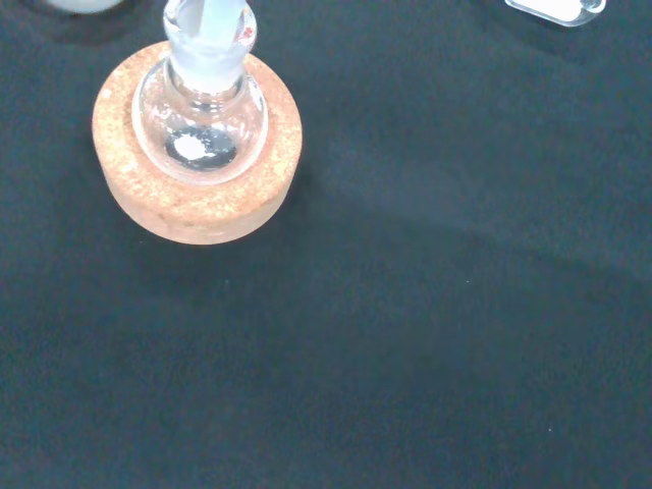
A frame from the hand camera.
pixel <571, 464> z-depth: 10.1 in
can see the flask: yes
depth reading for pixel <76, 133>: 10.1 in
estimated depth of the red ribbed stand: red ribbed stand not visible
